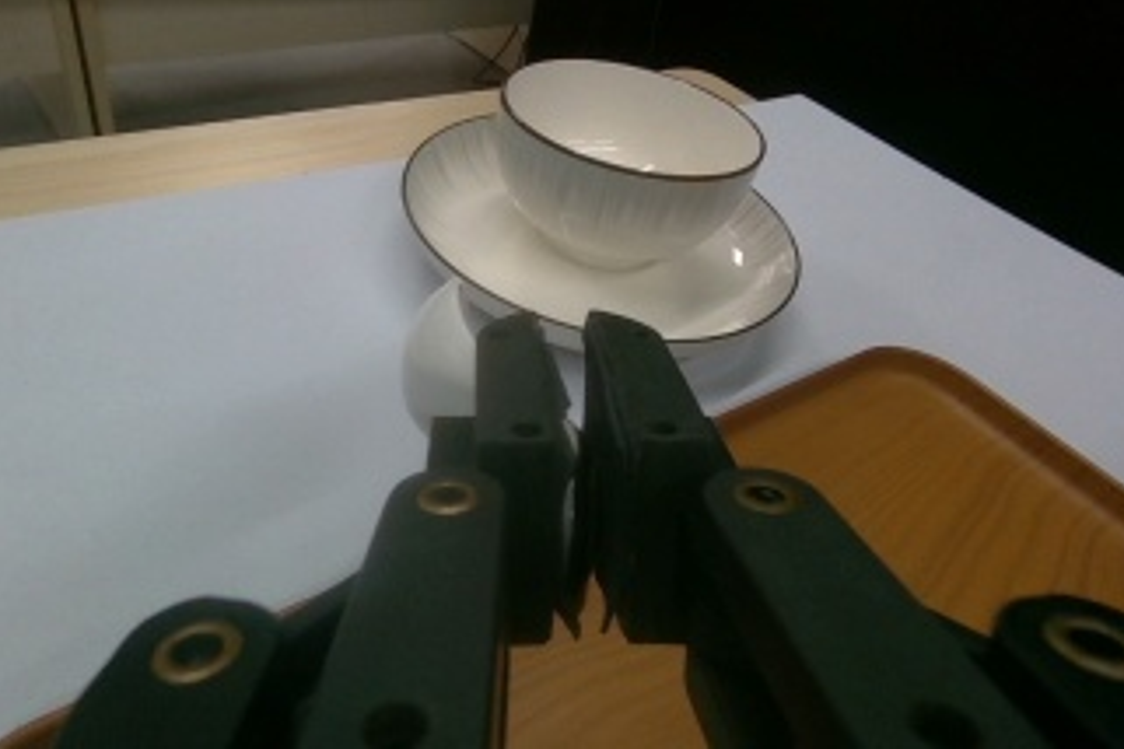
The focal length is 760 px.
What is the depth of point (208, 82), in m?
1.865
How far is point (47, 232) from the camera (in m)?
0.314
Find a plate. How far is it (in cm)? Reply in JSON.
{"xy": [709, 295], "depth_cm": 34.0}
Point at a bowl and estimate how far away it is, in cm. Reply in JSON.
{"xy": [674, 180], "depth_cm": 28.1}
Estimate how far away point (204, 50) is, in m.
1.440
